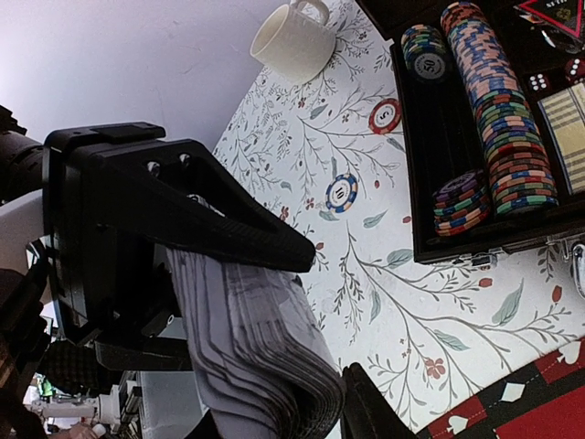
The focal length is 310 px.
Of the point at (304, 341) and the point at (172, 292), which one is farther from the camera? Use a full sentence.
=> From the camera's viewpoint, the farther of the point at (172, 292) and the point at (304, 341) is the point at (172, 292).
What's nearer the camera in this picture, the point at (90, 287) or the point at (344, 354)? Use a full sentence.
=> Between the point at (90, 287) and the point at (344, 354), the lens is nearest to the point at (90, 287).
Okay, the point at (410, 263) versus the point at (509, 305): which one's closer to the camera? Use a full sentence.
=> The nearer to the camera, of the point at (410, 263) and the point at (509, 305), is the point at (509, 305).
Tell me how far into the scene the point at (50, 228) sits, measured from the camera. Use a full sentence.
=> The z-distance from the camera to the point at (50, 228) is 3.7 inches.
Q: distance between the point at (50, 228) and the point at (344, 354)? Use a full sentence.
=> The point at (344, 354) lies at a distance from the point at (50, 228) of about 9.1 inches.
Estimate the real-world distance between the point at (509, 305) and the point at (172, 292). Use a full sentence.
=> The estimated distance from the point at (172, 292) to the point at (509, 305) is 7.6 inches.
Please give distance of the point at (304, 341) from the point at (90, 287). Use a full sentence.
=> A straight line from the point at (304, 341) to the point at (90, 287) would be 3.4 inches long.
